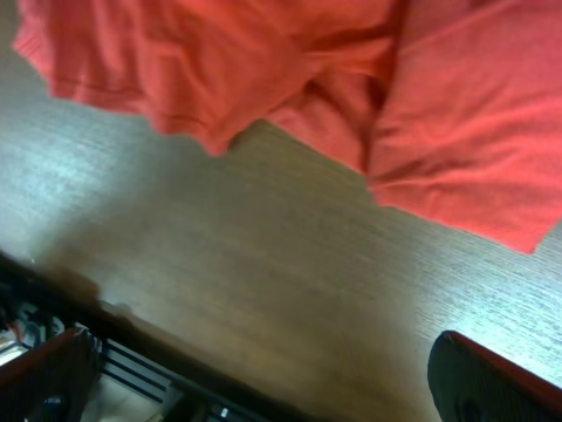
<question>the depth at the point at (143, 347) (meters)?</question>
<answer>Roughly 0.392 meters</answer>
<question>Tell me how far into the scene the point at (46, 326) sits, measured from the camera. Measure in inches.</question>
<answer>Roughly 15.4 inches</answer>
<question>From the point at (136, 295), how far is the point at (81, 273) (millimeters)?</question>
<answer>Roughly 67 millimeters</answer>
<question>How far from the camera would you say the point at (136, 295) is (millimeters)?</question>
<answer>Roughly 381 millimeters</answer>
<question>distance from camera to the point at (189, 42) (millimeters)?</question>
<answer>Roughly 255 millimeters</answer>
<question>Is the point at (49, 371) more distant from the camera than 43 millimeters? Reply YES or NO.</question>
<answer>YES</answer>
